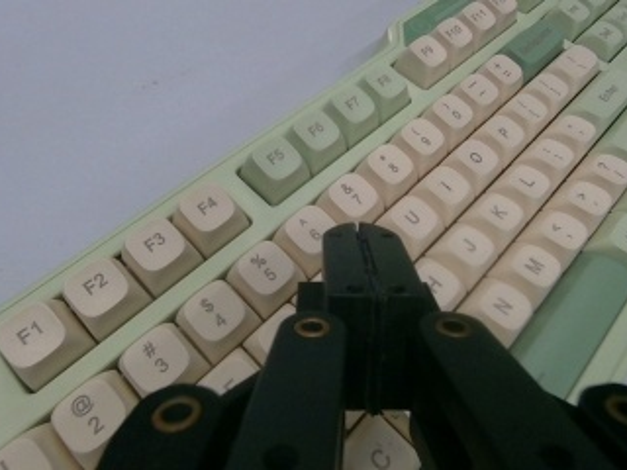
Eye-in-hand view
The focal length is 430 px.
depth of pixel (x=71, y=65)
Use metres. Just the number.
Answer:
0.222
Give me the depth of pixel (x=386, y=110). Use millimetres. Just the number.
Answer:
164
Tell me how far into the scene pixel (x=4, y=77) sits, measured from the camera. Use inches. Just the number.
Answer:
8.5
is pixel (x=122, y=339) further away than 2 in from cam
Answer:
Yes
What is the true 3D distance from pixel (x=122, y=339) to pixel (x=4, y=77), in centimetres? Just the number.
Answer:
18.1
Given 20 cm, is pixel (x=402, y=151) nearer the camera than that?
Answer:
Yes
